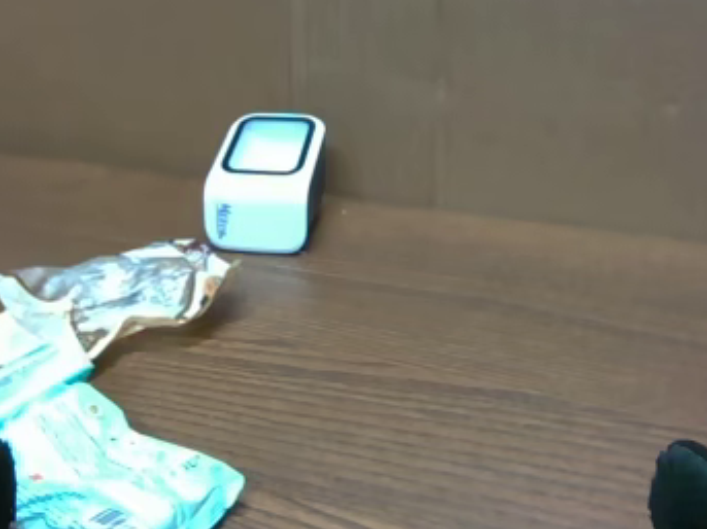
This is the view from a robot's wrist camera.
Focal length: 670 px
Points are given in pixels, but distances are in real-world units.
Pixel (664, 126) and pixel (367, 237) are 0.261 m apart.
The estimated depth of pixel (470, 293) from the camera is 0.505 m.
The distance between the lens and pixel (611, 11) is 0.519 m.
